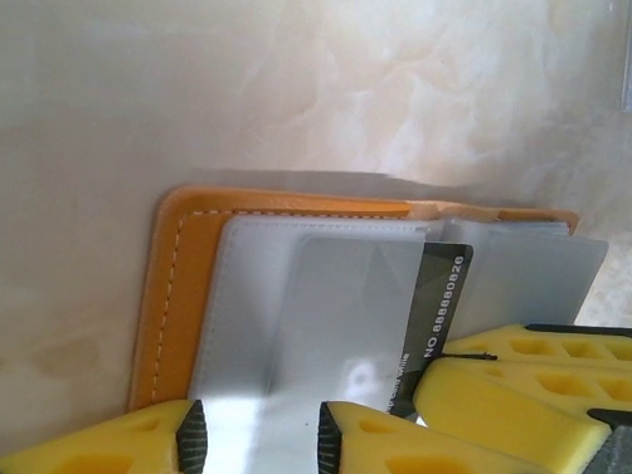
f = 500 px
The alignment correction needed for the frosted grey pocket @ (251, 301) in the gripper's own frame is 0.002 meters left and 0.023 meters up.
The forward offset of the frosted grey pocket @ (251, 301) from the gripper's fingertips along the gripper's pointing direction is 0.007 meters.
